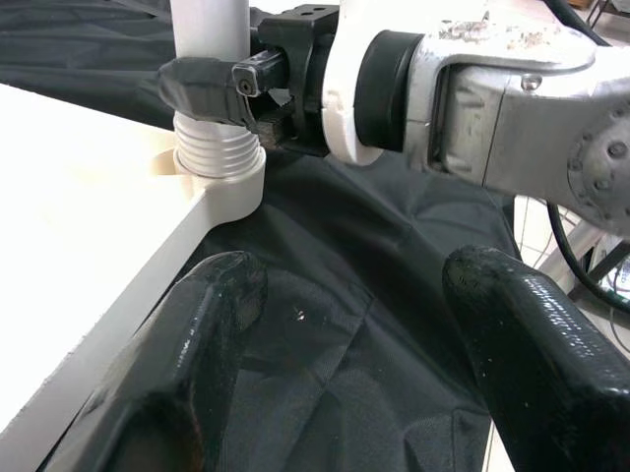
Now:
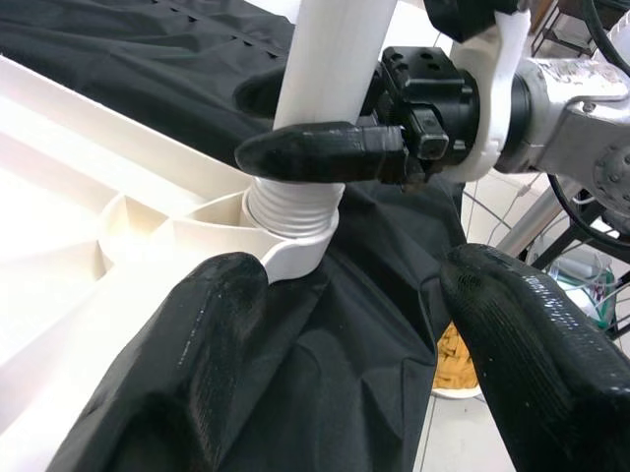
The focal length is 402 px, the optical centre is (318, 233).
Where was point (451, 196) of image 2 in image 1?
[500, 206]
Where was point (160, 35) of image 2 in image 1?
hidden
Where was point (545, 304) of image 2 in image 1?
on the gripper
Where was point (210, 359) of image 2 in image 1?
on the gripper
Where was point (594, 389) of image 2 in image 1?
on the gripper
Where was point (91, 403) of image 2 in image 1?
on the gripper
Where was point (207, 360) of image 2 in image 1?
on the gripper
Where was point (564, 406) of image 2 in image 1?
on the gripper
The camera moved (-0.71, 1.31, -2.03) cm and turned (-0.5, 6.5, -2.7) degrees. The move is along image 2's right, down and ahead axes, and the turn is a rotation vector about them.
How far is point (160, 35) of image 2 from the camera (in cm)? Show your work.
Same point in image 1: hidden, so can't triangulate
Depth: about 35.0 cm
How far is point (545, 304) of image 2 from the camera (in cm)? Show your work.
Same point in image 1: it moves with the camera, so can't triangulate
Depth: about 6.7 cm
